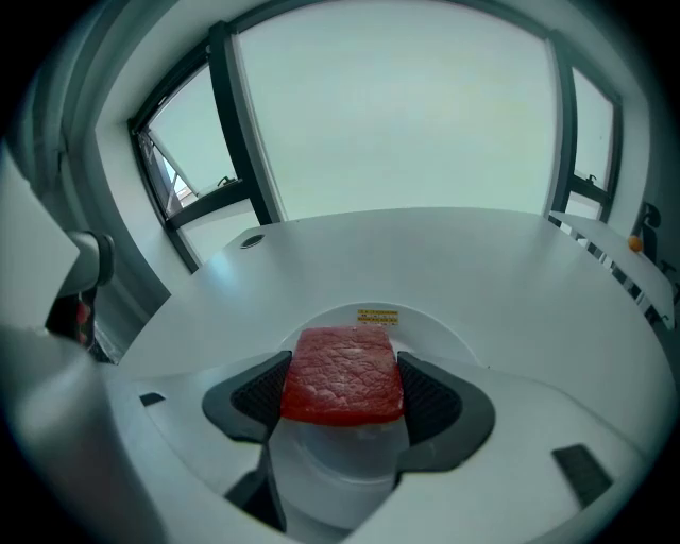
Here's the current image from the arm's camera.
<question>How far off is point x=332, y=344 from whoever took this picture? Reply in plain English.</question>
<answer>Looking through the camera, point x=332, y=344 is about 9.0 centimeters away.</answer>
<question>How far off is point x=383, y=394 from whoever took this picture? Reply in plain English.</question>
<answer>Looking through the camera, point x=383, y=394 is about 6.4 centimeters away.</answer>
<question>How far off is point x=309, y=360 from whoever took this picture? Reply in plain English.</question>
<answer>Looking through the camera, point x=309, y=360 is about 8.1 centimeters away.</answer>
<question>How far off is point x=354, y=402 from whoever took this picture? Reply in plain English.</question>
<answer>Looking through the camera, point x=354, y=402 is about 6.2 centimeters away.</answer>
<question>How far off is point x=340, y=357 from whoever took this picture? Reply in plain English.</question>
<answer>Looking through the camera, point x=340, y=357 is about 8.3 centimeters away.</answer>
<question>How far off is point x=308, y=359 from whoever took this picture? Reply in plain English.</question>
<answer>Looking through the camera, point x=308, y=359 is about 8.2 centimeters away.</answer>
